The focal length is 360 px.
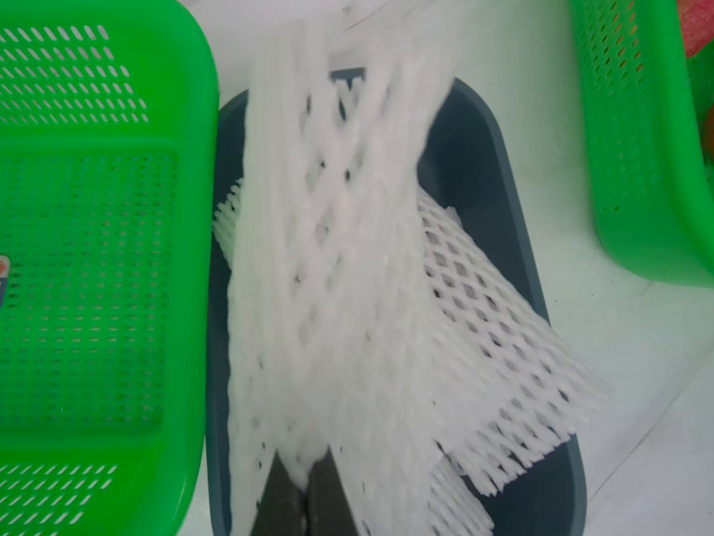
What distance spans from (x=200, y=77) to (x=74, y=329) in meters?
0.177

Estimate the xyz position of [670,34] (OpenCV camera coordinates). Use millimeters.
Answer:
(136, -97, 175)

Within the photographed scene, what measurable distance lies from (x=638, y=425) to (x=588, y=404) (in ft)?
0.397

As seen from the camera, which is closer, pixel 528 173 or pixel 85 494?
pixel 85 494

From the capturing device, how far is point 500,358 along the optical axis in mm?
162

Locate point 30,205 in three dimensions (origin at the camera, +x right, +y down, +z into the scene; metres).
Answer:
(-0.232, -0.041, 0.219)

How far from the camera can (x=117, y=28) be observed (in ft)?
0.531

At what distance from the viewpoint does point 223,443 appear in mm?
161

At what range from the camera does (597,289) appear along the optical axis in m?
0.258

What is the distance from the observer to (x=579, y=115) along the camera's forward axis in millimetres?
274

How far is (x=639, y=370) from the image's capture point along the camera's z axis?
0.253 meters

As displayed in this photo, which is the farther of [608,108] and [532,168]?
[532,168]

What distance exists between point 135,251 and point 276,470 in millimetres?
206

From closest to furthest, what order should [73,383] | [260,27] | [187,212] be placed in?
[187,212] < [73,383] < [260,27]

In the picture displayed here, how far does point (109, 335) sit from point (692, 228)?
0.997 feet

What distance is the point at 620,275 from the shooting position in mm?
261

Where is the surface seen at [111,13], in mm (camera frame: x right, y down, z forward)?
(-123, -120, 156)

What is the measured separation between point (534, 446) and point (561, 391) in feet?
0.078

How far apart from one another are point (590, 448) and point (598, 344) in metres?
0.058

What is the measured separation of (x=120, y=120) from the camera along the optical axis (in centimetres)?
21.7

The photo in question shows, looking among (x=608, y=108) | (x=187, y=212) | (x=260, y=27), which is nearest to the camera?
(x=187, y=212)

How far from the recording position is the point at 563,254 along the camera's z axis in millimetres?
259
